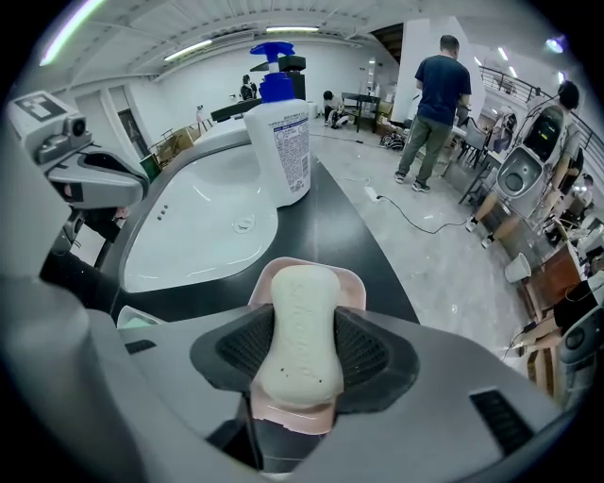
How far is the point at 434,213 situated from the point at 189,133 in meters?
5.371

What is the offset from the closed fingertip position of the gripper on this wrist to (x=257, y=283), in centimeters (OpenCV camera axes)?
(-3.7, -0.9, 2.0)

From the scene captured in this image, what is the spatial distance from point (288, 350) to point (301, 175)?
172 millimetres

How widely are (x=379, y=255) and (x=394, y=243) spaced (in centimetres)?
108.7

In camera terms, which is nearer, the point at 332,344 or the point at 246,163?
the point at 332,344

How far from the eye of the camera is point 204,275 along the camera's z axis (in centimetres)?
13.6

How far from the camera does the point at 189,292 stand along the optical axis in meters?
0.120

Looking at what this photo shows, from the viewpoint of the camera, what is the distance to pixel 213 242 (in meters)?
0.333

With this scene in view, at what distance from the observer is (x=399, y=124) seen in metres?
2.282

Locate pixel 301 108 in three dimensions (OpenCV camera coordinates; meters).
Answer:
(-0.002, -0.122, 0.110)

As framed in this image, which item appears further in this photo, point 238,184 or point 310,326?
point 238,184

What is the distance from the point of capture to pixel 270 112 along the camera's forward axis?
0.096 meters

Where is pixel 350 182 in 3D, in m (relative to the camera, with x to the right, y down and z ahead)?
(0.524, -0.609, 1.511)

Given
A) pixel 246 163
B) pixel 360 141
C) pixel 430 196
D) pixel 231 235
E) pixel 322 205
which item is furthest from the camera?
pixel 360 141

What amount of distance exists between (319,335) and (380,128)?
3834 millimetres

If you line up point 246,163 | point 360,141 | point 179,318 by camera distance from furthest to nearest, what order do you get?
point 360,141 > point 246,163 > point 179,318

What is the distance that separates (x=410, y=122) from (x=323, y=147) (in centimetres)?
202.9

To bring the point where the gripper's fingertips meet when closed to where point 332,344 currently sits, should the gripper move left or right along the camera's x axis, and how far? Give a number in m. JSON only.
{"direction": "right", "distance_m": 0.026}

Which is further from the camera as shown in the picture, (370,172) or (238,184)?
(370,172)

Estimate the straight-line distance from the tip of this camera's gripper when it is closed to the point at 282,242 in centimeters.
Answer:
6.7

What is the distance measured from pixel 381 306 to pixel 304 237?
0.100 meters

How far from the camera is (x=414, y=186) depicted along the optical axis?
143.0 cm

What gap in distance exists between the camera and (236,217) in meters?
0.385

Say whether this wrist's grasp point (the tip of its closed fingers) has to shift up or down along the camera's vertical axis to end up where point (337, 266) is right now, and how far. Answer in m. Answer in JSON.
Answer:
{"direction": "up", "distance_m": 0.025}

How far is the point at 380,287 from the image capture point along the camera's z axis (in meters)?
0.116

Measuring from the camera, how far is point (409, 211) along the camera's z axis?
121.6cm

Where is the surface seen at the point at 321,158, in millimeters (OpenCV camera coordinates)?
(250, -1135, 1905)
